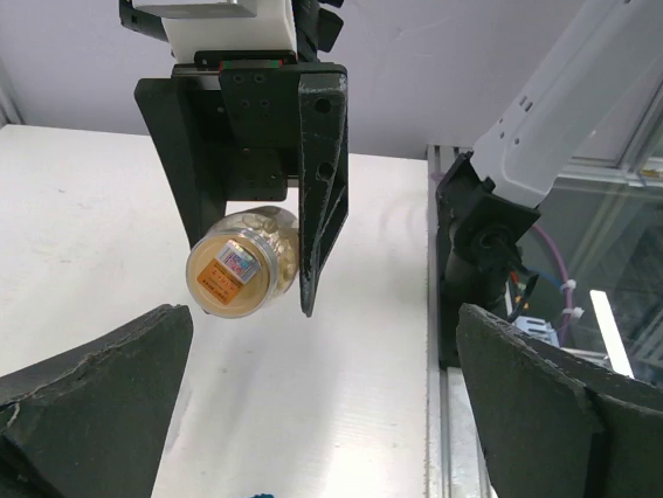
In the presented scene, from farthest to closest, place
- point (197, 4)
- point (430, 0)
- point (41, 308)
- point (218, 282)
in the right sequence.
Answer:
point (430, 0) → point (41, 308) → point (218, 282) → point (197, 4)

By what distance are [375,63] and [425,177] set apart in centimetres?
17.7

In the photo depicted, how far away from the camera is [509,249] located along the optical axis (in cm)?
40.1

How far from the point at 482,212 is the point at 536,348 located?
0.299 m

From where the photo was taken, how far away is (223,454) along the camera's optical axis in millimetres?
361

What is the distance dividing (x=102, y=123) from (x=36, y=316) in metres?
0.441

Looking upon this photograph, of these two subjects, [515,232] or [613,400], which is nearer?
[613,400]

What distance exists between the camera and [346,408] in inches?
15.49

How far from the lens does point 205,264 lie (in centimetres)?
20.0

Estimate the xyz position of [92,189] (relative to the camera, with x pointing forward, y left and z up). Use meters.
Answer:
(0.621, 0.328, 0.081)

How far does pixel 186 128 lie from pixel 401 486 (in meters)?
0.298

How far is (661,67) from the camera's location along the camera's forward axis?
597 mm

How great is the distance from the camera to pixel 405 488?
1.133 feet

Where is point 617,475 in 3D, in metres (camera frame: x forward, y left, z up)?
(0.067, -0.042, -0.033)

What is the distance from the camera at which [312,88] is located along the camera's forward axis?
20.7 cm

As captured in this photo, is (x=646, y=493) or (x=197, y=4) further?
(x=197, y=4)

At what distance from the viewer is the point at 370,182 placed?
64.5 centimetres

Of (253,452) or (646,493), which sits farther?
(253,452)

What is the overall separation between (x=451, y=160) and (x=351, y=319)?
352 mm

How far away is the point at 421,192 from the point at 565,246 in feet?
0.643

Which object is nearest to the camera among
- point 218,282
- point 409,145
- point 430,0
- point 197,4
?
point 197,4

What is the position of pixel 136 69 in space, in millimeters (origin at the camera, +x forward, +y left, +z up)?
(712, 305, 281)

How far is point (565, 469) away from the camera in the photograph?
82 mm
